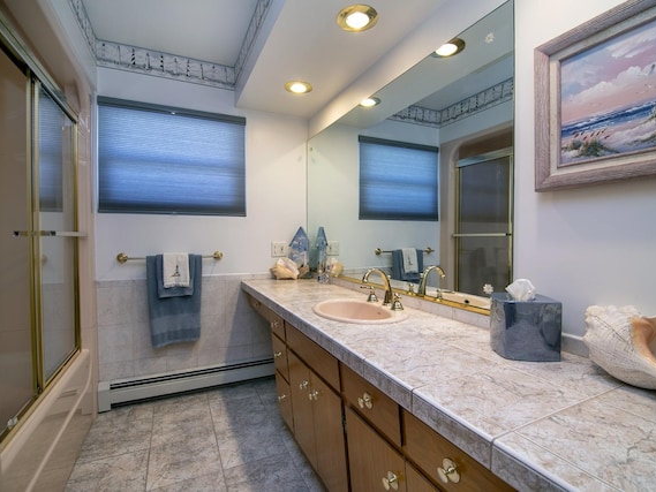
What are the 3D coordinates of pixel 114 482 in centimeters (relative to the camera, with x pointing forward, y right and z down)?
(147, -97, 108)

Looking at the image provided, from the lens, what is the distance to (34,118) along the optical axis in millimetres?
1413

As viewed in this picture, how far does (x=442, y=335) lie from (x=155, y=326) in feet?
6.13

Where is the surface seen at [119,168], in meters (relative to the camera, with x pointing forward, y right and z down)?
(2.10, -1.36, -0.50)

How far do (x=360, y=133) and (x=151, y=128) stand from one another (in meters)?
1.41

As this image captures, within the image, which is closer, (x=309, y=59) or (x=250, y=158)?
(x=309, y=59)

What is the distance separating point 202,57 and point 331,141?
1061mm

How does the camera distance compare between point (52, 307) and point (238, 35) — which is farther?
point (238, 35)

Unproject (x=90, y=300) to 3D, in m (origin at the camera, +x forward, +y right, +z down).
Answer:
(1.99, -1.46, 0.33)

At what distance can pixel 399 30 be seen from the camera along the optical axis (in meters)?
1.50

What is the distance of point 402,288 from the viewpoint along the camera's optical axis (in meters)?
1.66

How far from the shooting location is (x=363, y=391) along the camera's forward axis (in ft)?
3.08

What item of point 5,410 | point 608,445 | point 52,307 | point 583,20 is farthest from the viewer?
point 52,307

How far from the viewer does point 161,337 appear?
2.14 m

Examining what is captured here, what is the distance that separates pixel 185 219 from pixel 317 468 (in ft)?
5.68

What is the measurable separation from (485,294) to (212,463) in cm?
152

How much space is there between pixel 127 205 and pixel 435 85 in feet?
6.49

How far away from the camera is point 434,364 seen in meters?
0.83

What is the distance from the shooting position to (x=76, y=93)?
1866 millimetres

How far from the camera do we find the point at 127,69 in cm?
212

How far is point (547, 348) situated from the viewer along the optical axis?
846 millimetres

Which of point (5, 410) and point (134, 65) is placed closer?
point (5, 410)

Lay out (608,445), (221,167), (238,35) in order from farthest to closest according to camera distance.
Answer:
(221,167) > (238,35) > (608,445)
